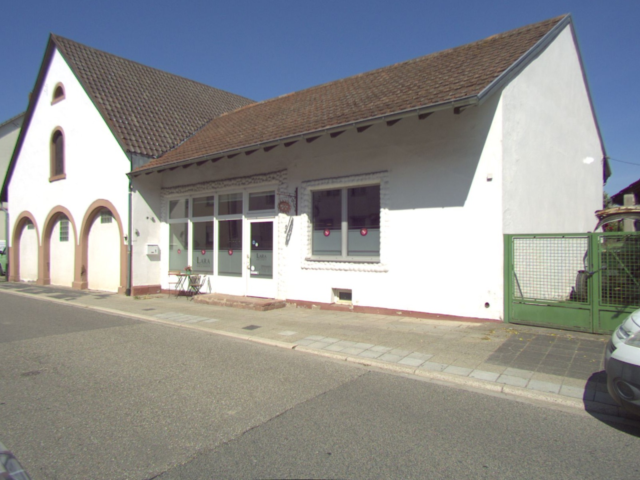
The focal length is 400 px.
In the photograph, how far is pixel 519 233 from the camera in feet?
26.0

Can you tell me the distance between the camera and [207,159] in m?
10.3

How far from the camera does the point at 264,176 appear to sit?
1069cm

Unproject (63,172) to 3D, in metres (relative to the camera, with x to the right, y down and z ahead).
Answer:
(-10.36, -2.65, 15.61)

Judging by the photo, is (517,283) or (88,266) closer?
(517,283)

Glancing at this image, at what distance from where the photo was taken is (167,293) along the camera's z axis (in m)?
13.0

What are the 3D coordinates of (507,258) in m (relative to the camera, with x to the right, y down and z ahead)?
(3.41, 0.33, 7.45)

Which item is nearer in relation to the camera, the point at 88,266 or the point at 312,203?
the point at 312,203

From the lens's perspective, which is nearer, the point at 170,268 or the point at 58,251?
the point at 170,268

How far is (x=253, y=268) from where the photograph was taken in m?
11.0

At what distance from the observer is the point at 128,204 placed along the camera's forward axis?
1263 cm

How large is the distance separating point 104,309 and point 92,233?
5617 mm

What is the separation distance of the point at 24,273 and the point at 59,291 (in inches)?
225

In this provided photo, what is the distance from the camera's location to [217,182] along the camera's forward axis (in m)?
11.7

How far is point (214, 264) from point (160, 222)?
10.1 ft

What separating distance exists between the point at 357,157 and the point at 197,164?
181 inches

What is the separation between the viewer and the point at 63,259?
1592cm

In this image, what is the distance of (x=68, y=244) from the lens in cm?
1566

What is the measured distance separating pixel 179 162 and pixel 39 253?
34.4 ft

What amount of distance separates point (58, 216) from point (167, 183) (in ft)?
21.6

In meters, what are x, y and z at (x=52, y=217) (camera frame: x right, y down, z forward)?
(-11.22, -0.91, 16.20)

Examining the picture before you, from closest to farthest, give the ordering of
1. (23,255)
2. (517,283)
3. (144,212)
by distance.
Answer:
(517,283), (144,212), (23,255)

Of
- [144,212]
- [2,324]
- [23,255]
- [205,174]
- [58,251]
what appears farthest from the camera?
[23,255]
